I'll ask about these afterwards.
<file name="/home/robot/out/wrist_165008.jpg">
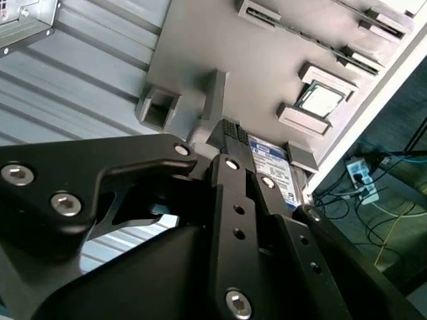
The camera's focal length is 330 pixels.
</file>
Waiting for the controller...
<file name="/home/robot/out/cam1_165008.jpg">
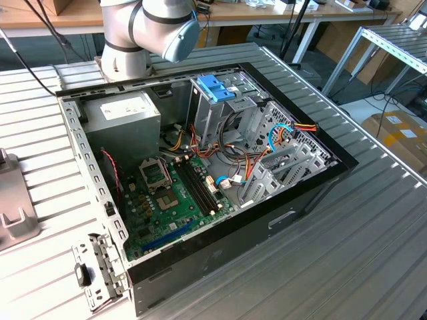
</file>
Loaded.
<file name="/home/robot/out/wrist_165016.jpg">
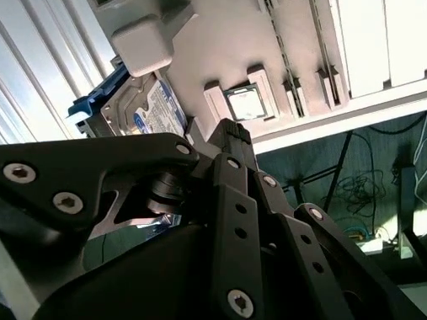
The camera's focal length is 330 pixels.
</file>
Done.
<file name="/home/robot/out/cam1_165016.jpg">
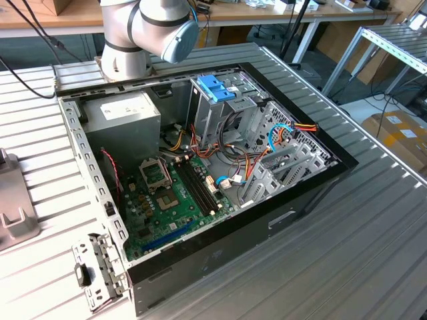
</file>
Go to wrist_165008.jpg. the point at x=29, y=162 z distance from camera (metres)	0.075
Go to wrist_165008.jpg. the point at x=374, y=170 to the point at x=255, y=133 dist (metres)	1.123
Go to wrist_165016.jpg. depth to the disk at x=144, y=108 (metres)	0.269
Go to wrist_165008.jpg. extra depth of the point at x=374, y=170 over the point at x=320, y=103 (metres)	0.980
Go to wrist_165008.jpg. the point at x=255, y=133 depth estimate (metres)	0.378
